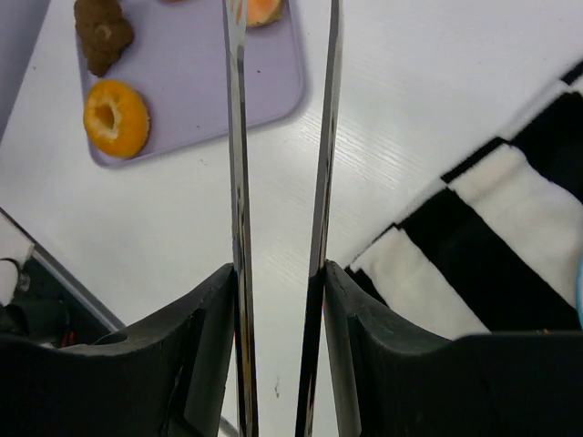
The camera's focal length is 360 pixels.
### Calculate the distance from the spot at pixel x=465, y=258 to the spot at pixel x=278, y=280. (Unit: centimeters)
Approximately 18.2 cm.

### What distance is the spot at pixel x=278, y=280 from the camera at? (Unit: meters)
Approximately 0.379 m.

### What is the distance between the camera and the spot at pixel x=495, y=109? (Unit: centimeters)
Approximately 30.2 cm.

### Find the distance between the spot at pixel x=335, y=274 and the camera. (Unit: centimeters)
Approximately 12.2 cm.

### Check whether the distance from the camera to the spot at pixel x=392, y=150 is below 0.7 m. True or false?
True.

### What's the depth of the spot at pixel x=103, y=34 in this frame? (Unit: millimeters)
Approximately 411 mm.

